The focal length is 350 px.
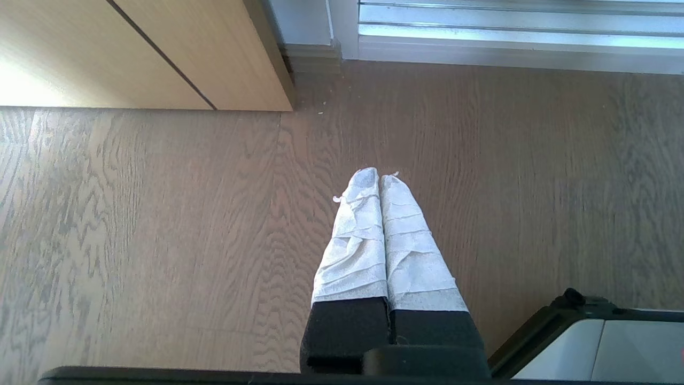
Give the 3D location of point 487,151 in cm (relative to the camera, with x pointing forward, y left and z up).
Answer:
(66.2, -27.7, 8.9)

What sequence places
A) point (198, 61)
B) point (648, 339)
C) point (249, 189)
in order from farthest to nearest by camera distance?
point (249, 189), point (198, 61), point (648, 339)

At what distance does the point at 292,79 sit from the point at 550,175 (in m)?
0.533

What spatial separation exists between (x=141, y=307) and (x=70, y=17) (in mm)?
469

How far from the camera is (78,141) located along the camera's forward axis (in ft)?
2.278

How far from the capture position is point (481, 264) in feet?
2.044

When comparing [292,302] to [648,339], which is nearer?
[648,339]

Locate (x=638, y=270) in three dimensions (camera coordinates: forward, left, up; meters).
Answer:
(0.610, -0.525, -0.130)

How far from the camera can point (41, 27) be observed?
17.75 inches

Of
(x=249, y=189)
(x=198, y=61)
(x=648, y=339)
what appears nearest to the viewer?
(x=648, y=339)

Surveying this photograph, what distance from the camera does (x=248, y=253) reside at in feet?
2.104

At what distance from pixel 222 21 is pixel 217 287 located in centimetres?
44.1

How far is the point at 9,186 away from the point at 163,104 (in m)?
0.351

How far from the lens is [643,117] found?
0.660 m

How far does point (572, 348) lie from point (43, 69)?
83.2 cm

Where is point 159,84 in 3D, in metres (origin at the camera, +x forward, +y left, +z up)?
(0.585, 0.311, 0.193)

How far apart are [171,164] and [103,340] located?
341 millimetres

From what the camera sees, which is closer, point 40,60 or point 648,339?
point 648,339

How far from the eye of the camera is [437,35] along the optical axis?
2.093 ft

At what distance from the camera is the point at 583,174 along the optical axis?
2.118 ft

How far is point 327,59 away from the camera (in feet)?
2.187

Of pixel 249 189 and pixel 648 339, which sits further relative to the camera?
pixel 249 189

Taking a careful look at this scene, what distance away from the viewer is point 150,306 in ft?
2.060
